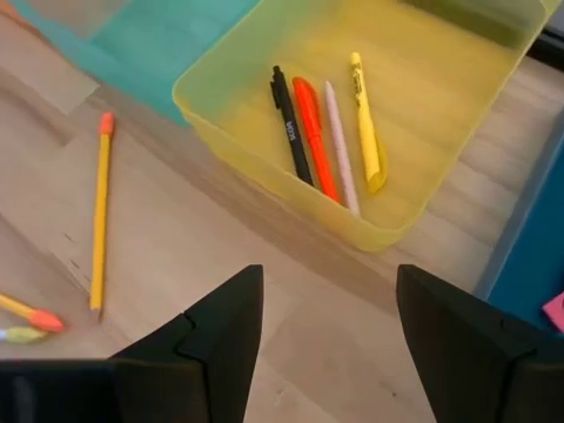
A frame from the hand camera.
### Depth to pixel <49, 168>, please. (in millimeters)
335 mm.

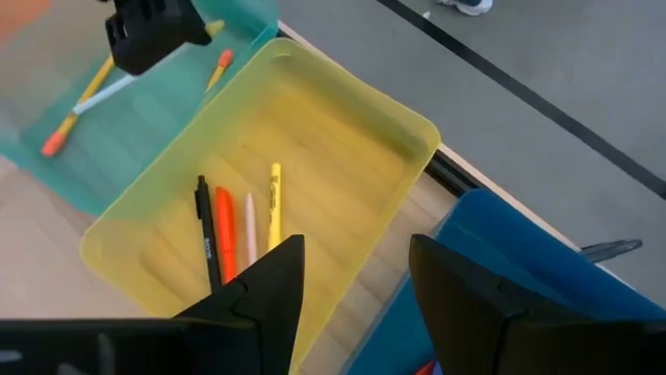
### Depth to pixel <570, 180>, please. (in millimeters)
1339 mm.

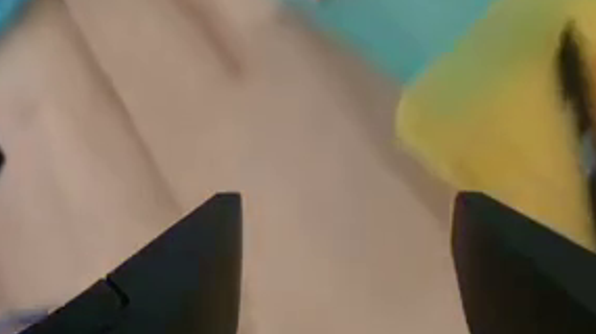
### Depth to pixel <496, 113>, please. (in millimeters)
354 mm.

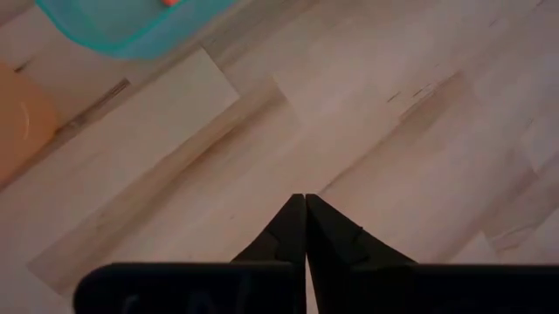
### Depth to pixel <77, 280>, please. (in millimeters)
185 mm.

